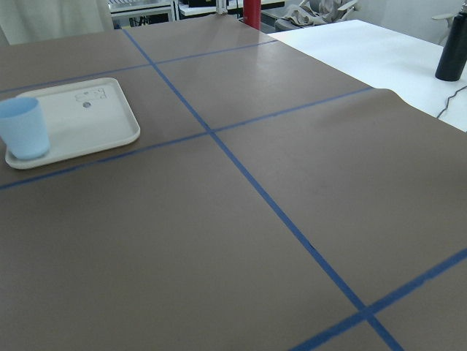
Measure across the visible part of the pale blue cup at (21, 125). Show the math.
True size ≈ 10.3 cm
Edge pixels: (15, 98), (29, 158)
Size in pixels = √((29 − 15)² + (158 − 98)²) = 62 px
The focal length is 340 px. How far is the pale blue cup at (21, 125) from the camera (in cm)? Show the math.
Distance from the camera = focal length × true size / size in pixels = 340 × 10.3 / 62 = 56.5 cm
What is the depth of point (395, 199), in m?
0.470
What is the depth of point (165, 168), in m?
0.541
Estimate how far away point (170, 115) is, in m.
0.682
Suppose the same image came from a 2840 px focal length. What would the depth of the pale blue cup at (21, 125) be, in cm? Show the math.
Distance from the camera = focal length × true size / size in pixels = 2840 × 10.3 / 62 = 471.8 cm
